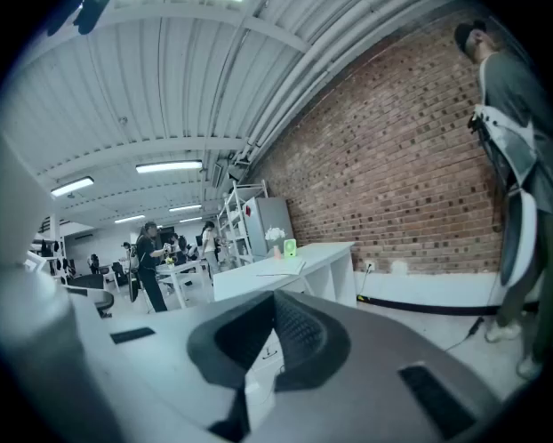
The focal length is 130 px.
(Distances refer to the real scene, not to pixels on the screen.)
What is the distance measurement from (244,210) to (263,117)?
145.4 cm

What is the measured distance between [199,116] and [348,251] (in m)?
2.784

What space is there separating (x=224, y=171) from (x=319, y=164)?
2.464 meters

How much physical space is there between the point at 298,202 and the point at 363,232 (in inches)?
41.29

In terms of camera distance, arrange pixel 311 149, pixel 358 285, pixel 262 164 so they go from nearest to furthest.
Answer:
1. pixel 358 285
2. pixel 311 149
3. pixel 262 164

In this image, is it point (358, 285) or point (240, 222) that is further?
point (240, 222)

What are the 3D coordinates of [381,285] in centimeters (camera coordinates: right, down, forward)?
(109.8, 65.8, 111.1)

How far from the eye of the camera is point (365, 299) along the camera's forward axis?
1.245m

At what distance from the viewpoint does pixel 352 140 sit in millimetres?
1177

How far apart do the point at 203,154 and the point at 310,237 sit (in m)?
2.451

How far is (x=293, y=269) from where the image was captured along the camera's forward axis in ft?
2.932

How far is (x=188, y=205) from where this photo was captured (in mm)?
4526

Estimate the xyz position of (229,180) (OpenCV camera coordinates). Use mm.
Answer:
(-1326, -1180, 3615)

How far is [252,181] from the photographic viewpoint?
10.805ft

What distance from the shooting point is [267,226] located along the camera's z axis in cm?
193.5

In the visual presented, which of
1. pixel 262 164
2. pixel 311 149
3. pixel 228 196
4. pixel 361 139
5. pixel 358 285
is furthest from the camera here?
pixel 228 196

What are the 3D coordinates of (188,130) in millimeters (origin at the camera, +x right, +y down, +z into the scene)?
(-1512, -1589, 1818)

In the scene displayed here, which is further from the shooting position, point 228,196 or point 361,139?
point 228,196

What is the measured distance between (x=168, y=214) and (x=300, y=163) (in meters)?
5.573

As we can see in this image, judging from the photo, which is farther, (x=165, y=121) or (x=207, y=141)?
(x=207, y=141)

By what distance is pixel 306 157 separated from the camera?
68.81 inches

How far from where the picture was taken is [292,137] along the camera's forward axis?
6.152 ft

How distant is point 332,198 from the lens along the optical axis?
5.020ft
